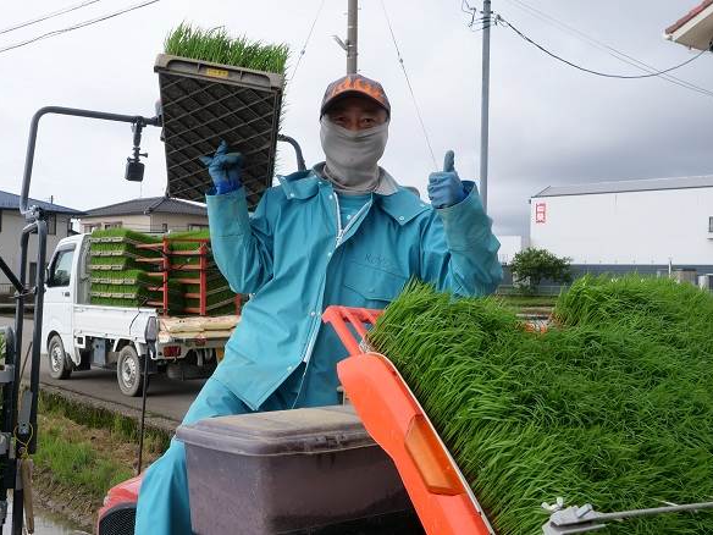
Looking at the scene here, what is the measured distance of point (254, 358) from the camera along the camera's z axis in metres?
2.54

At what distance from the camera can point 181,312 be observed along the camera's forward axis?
1165cm

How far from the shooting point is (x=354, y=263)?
265 cm

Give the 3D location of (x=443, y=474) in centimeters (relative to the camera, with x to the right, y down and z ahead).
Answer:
(15, 36, 136)

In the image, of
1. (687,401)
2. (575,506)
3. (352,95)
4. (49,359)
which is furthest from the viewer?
(49,359)

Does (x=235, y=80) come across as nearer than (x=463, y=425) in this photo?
No

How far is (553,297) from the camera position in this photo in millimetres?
1960

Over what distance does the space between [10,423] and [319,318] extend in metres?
1.71

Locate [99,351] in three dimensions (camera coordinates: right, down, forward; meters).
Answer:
(-4.04, 1.32, 11.92)

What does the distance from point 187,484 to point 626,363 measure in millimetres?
1182

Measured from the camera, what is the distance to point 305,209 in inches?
108

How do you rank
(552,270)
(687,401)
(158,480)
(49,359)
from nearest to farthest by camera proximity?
(687,401) → (158,480) → (49,359) → (552,270)

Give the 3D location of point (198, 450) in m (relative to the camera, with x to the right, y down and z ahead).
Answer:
(-0.38, 0.44, 1.86)

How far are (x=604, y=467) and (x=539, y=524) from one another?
15 cm

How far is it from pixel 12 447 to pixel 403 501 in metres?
2.16

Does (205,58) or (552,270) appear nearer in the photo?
(205,58)

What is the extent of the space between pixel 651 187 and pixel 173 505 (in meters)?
56.2

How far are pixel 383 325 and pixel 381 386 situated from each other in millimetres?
178

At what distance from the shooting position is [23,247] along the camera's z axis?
319 centimetres

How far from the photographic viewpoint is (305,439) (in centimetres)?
168

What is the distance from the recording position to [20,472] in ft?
10.7

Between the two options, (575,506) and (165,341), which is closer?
(575,506)

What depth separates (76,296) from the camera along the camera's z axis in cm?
1241
